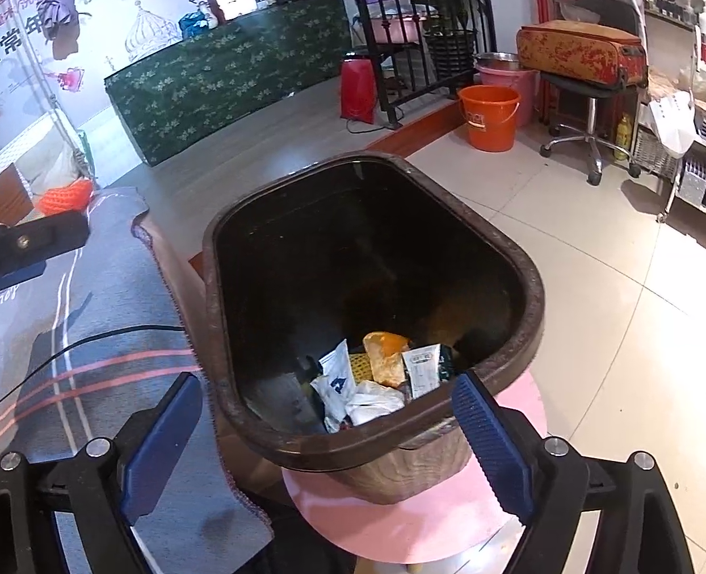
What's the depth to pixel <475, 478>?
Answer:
36.6 centimeters.
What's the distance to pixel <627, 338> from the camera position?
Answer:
69.6 centimeters.
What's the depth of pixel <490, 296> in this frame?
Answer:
24.3 centimeters.
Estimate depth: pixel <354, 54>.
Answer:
146.1 centimeters.
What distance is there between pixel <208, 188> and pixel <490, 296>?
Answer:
150.9 centimeters.
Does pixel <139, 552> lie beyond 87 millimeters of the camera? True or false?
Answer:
False.
